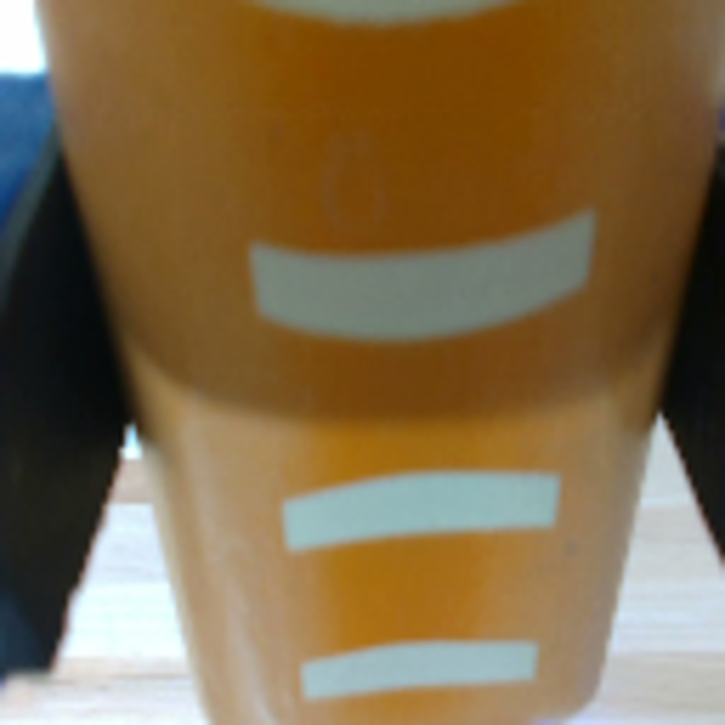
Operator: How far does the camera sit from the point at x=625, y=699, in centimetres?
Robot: 36.5 centimetres
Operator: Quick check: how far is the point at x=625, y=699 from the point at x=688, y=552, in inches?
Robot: 3.1 inches
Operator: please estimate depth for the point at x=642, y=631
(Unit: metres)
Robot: 0.346 metres
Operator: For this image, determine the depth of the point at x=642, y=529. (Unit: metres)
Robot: 0.319 metres
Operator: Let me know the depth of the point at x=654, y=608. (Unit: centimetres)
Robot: 33.9 centimetres
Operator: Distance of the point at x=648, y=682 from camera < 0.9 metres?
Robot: yes
